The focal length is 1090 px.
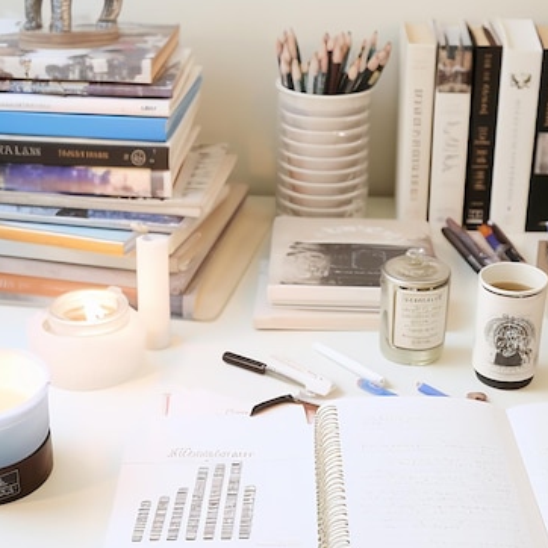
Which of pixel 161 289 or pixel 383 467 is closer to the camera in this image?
pixel 383 467

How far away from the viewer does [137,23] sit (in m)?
1.28

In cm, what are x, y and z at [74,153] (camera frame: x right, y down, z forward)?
(-20, -12, 111)

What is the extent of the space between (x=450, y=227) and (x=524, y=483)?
47cm

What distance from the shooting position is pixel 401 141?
4.19 feet

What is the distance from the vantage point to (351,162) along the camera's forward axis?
128 centimetres

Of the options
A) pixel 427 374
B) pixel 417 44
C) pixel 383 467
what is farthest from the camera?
pixel 417 44

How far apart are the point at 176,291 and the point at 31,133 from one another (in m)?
0.21

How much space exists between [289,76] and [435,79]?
167 millimetres

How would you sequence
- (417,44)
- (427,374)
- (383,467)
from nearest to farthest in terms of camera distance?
(383,467)
(427,374)
(417,44)

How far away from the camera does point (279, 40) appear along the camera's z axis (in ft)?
4.27

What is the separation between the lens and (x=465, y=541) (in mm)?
746

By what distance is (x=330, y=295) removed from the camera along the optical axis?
108 cm

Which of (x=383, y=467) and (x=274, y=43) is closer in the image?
(x=383, y=467)

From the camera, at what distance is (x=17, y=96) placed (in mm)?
1111

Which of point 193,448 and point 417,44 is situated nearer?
point 193,448

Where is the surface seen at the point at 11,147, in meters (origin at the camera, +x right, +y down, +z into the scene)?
(-0.26, -0.13, 1.12)

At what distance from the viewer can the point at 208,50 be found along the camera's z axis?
1.36m

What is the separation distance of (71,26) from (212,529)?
627 mm

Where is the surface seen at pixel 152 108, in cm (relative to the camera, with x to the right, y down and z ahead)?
(-12, -16, 110)

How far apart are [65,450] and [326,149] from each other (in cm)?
52

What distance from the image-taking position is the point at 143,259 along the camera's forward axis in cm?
103

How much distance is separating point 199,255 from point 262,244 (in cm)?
13
